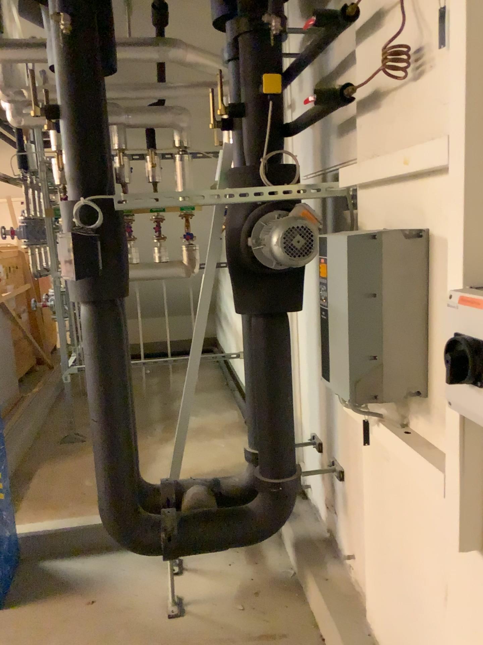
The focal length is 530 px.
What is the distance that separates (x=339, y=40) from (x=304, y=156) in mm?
424

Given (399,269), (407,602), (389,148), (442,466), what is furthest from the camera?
(407,602)

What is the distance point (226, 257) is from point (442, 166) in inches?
44.2

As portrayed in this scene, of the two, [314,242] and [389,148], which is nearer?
[389,148]

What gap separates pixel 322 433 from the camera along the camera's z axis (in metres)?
2.40

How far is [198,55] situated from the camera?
9.94 feet

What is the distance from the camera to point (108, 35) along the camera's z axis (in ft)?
5.96

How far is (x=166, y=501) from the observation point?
2248 mm

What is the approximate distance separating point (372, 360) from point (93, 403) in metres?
1.12

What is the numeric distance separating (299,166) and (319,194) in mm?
135

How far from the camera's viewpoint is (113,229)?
5.93 feet

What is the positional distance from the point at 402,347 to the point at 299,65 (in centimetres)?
119

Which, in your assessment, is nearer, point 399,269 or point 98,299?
point 399,269

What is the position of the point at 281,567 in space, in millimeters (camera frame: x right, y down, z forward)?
(185, 1124, 2389)

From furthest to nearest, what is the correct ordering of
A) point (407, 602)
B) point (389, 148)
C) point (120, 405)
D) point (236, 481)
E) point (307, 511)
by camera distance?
point (307, 511)
point (236, 481)
point (120, 405)
point (407, 602)
point (389, 148)

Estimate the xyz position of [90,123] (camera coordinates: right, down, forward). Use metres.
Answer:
(-0.50, -0.64, 1.79)

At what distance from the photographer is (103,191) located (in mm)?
1795

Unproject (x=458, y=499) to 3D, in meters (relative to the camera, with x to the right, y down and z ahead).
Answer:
(0.47, 0.39, 1.14)

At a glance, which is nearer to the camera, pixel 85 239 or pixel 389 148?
pixel 389 148

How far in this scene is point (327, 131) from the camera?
2016 mm

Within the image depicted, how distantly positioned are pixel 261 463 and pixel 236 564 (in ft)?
1.70

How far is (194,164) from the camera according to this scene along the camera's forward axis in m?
3.56

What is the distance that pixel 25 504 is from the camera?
3.02m
